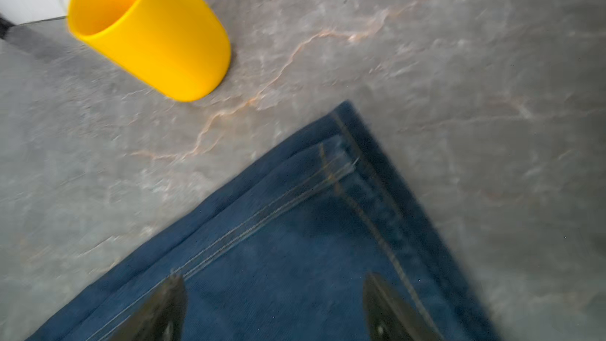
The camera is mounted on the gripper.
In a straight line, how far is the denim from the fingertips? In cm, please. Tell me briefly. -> Something like 8.2 cm.
